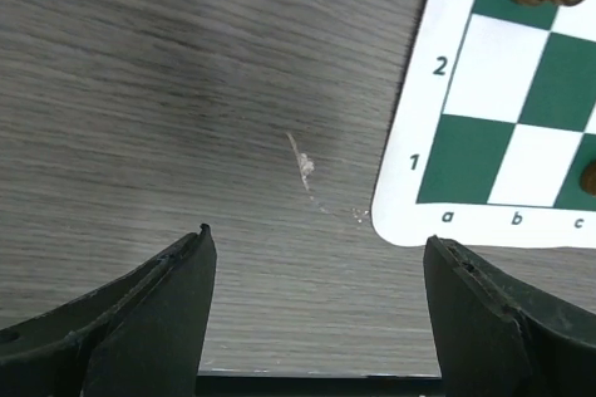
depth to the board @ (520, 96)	7.7 inches.
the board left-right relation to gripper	Right.
